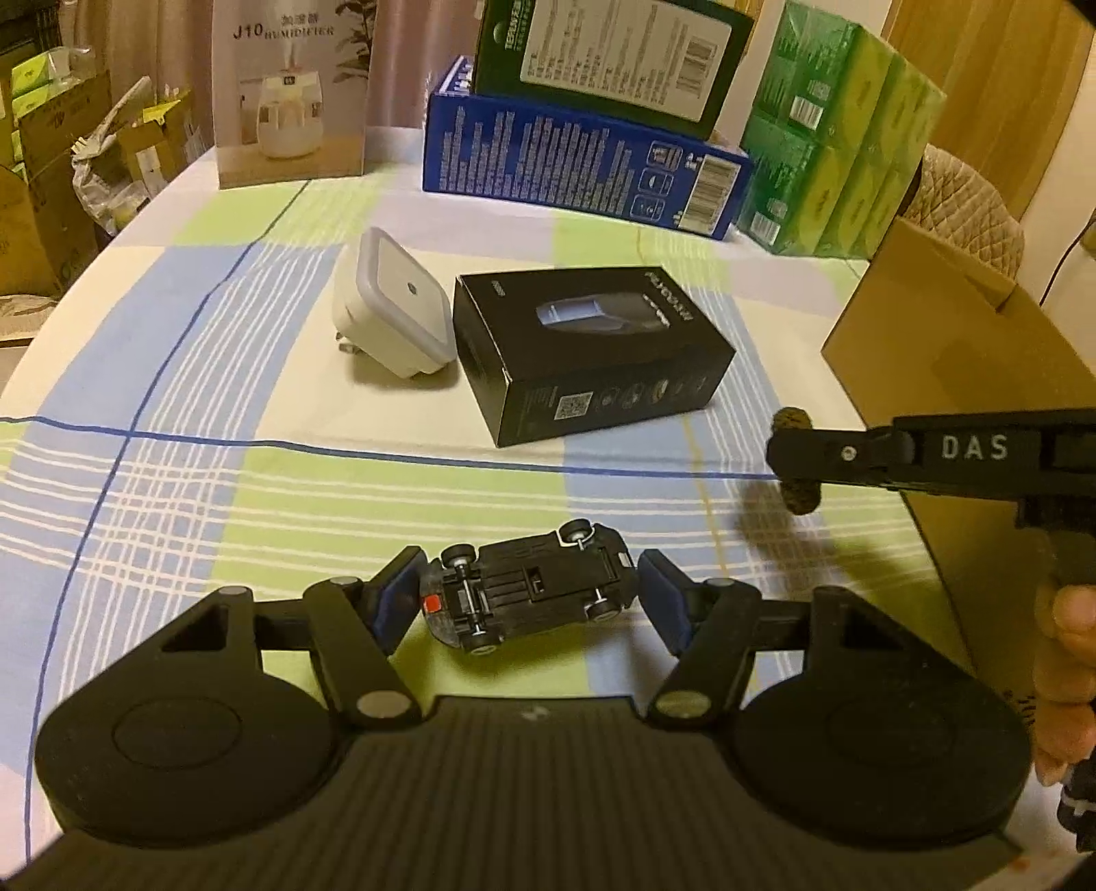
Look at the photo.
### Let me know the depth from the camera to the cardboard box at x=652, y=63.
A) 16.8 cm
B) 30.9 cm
B) 30.9 cm

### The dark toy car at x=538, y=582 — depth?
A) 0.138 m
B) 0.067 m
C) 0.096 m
A) 0.138 m

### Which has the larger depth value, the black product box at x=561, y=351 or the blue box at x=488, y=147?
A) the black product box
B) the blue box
B) the blue box

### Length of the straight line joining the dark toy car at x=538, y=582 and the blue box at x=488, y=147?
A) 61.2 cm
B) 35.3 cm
B) 35.3 cm

